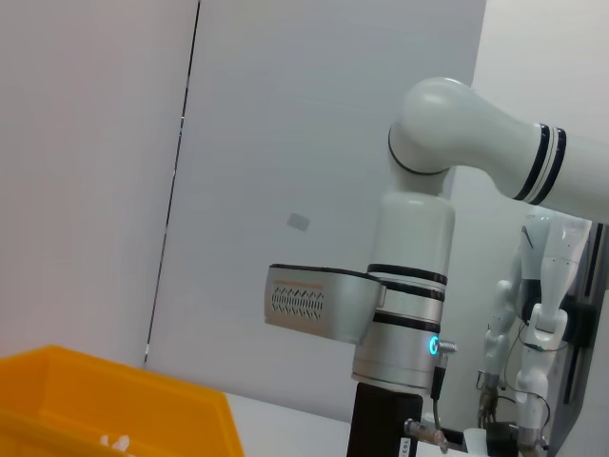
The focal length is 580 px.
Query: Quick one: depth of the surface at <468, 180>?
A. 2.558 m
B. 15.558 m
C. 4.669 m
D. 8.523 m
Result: A
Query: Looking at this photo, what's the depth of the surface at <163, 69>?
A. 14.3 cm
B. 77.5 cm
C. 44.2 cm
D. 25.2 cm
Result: B
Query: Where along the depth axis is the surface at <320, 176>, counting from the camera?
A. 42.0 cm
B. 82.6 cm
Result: B
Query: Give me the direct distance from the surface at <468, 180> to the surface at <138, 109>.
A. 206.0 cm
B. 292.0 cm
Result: A
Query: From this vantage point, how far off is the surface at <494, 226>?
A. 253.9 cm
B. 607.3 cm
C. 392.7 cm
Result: A
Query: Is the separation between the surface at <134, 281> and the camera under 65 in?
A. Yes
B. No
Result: A
